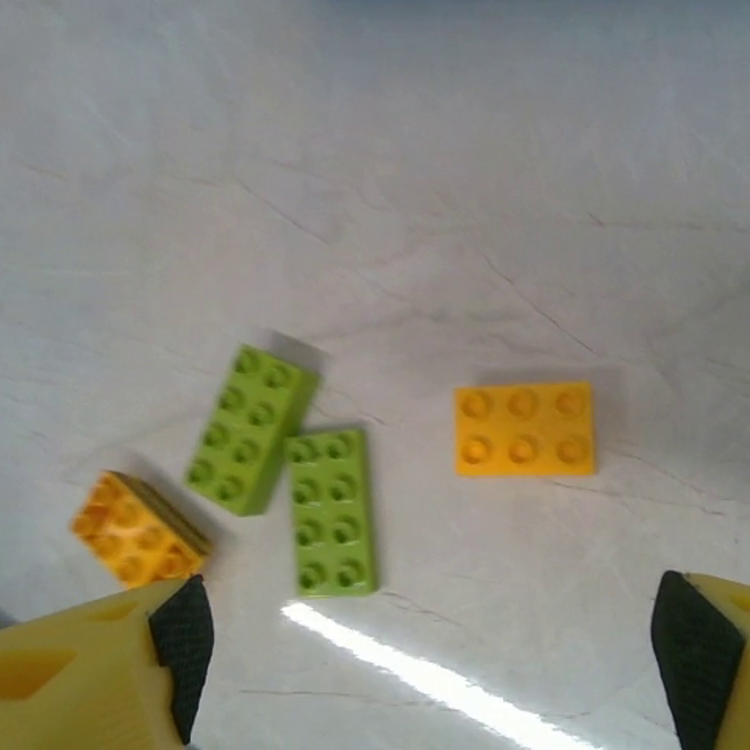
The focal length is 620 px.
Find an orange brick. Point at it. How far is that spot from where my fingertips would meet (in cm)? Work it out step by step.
Where the fingertips would meet: at (430, 608), depth ~ 9.3 cm
Orange brick: at (522, 430), depth ~ 21.1 cm
Ahead = object depth - fingertip depth = 21.1 - 9.3 = 11.8 cm
Right of the fingertips ~ 3.3 cm
Down from the fingertips ~ -1.7 cm
Total distance = sqrt(ahead**2 + right**2 + down**2) = sqrt(11.8**2 + 3.3**2 + (-1.7)**2) = 12.4 cm
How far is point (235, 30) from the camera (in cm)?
30.1
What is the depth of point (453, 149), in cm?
25.5
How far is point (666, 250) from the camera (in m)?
0.223
